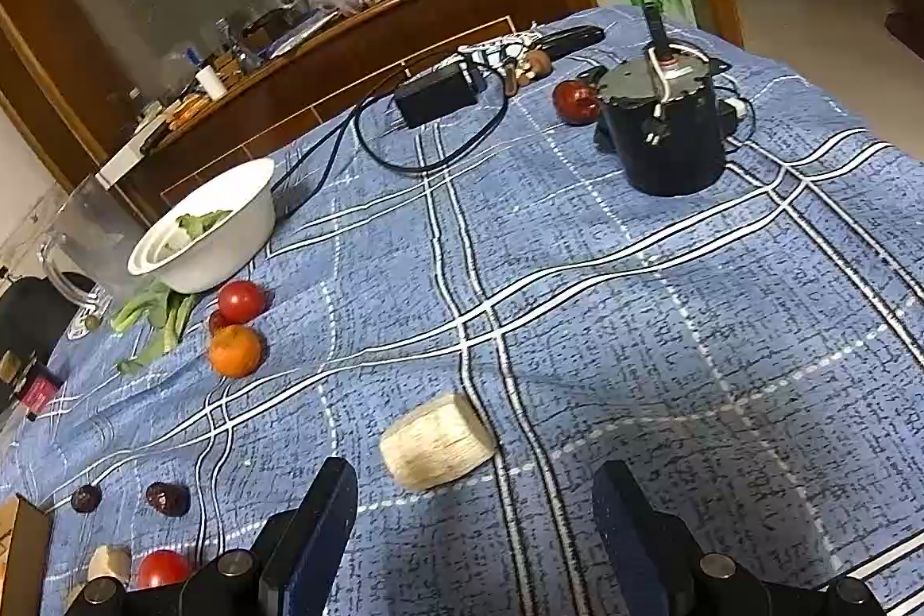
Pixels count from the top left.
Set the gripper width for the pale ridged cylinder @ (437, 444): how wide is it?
Roughly 3.6 cm.
